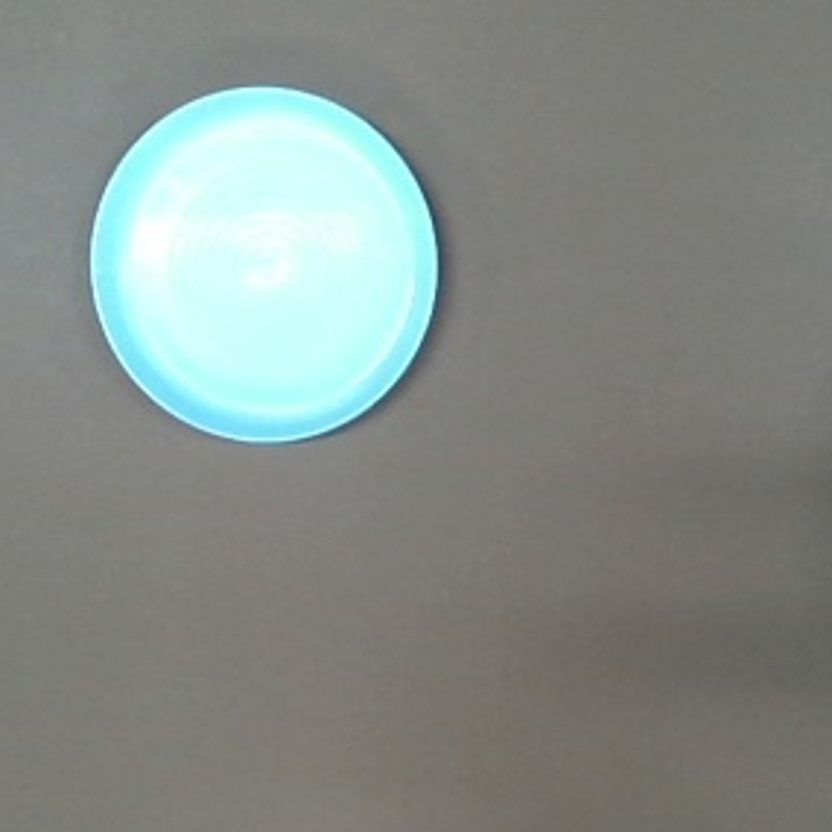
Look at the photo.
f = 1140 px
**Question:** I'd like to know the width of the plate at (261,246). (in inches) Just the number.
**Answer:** 7.2

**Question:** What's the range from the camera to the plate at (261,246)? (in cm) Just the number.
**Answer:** 60.7

